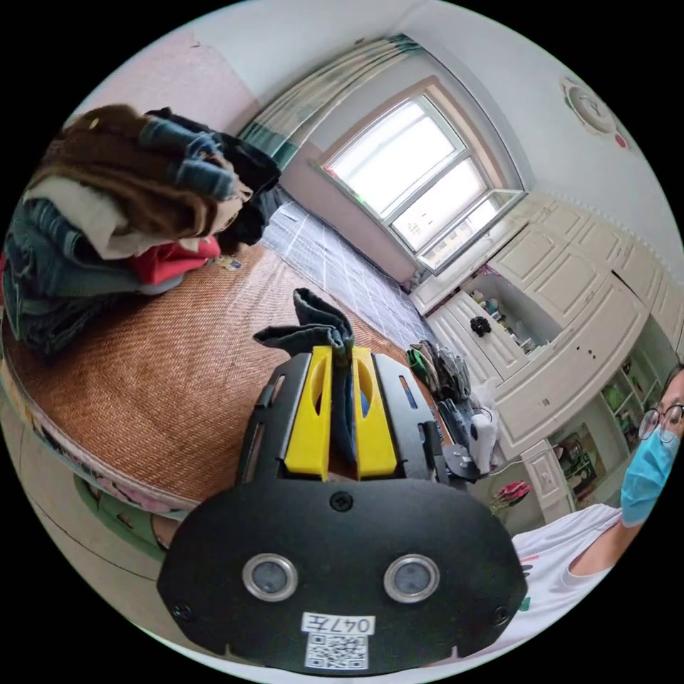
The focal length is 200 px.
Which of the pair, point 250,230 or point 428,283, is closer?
point 250,230

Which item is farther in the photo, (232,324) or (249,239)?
(249,239)

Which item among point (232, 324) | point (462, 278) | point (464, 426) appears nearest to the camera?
point (232, 324)

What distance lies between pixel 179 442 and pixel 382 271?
210.39 inches

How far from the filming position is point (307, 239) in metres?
2.223

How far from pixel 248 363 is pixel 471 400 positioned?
99.73 inches

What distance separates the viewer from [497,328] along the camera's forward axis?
303.3 cm

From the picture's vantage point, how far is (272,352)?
2.520 feet

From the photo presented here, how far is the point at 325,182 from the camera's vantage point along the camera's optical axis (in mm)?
3339

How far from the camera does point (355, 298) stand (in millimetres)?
2139

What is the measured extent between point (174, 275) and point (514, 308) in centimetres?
523.3

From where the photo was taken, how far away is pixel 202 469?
362 mm

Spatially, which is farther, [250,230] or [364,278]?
[364,278]

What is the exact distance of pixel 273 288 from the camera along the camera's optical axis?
1.064 metres

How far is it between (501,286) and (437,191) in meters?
2.906

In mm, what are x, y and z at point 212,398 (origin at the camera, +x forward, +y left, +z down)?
(481, 366, 141)

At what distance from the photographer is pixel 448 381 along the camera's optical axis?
1.906 m

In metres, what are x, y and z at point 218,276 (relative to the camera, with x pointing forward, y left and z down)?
(0.769, 0.565, -0.324)

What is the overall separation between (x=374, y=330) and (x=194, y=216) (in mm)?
1758

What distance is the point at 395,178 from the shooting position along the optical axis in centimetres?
377.1

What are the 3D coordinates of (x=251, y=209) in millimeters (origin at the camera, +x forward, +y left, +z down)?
(750, 433, -647)

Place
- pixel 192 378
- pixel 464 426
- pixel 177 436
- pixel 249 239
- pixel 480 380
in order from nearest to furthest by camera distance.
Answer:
pixel 177 436 → pixel 192 378 → pixel 249 239 → pixel 464 426 → pixel 480 380

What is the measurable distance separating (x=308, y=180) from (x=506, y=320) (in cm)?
517.2
